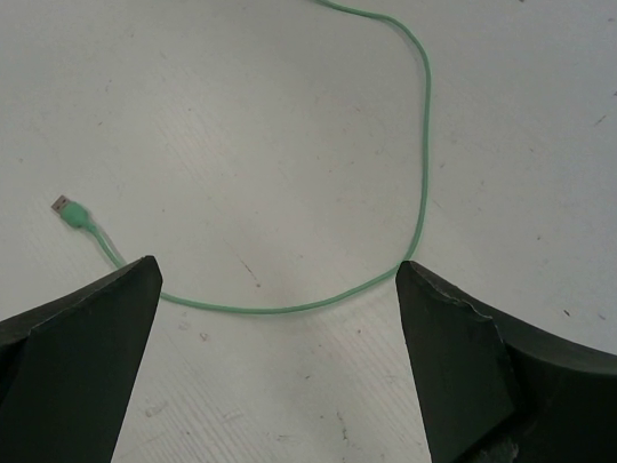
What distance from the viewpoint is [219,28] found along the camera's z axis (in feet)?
1.24

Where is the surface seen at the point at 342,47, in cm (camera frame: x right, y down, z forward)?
(2.8, -15.2, 36.7)

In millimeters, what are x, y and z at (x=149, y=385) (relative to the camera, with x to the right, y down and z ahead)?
(-101, 97, 281)

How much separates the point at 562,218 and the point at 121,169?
1.052 ft

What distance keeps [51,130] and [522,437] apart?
0.38 metres

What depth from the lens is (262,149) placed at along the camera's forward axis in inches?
13.23

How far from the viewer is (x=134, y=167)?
333 mm

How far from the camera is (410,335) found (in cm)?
13.9

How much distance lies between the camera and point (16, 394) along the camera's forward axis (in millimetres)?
74

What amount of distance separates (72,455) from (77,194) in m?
0.27

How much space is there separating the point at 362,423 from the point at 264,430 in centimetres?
5.9

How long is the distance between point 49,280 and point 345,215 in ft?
0.69

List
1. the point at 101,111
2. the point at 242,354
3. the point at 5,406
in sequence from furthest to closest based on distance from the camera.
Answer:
1. the point at 101,111
2. the point at 242,354
3. the point at 5,406

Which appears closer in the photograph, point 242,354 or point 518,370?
point 518,370

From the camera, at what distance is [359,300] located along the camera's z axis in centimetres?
29.7

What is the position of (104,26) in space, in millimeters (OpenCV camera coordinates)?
(-179, -179, 380)

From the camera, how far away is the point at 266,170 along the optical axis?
0.33m

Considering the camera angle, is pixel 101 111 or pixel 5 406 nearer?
pixel 5 406

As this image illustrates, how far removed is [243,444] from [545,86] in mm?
339

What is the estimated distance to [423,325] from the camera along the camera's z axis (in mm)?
124

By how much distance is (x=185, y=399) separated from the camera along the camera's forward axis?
0.28m

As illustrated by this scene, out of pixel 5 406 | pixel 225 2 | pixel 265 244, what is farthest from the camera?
pixel 225 2
